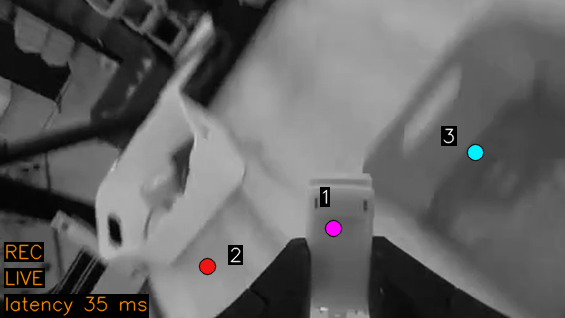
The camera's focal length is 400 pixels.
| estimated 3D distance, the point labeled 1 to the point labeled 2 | 40.1cm |
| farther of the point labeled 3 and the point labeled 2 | the point labeled 2 |
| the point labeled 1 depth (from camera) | 9.6cm |
